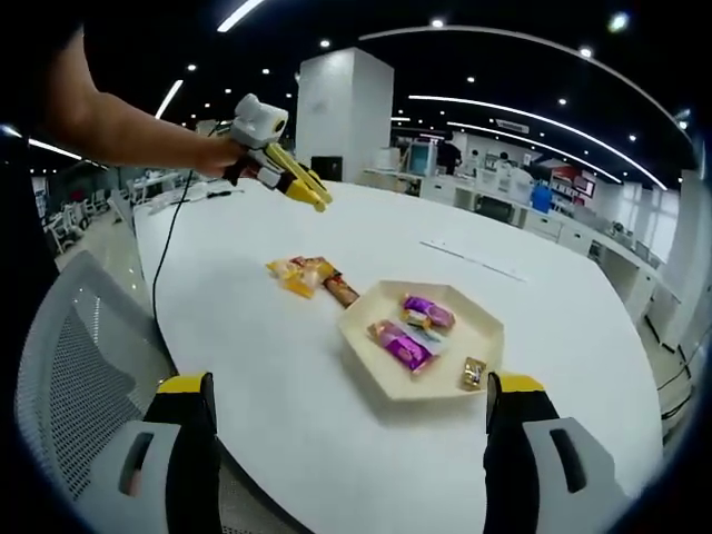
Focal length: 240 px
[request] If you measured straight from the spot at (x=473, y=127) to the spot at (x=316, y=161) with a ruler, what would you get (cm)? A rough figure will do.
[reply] 472cm.
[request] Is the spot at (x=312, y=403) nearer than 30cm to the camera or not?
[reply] Yes.
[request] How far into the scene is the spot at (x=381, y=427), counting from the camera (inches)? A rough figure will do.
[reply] 7in.
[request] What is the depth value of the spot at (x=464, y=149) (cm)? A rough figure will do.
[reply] 508cm.
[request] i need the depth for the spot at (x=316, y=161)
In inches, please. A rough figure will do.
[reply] 109in.
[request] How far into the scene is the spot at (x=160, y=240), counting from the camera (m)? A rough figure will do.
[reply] 0.53m.
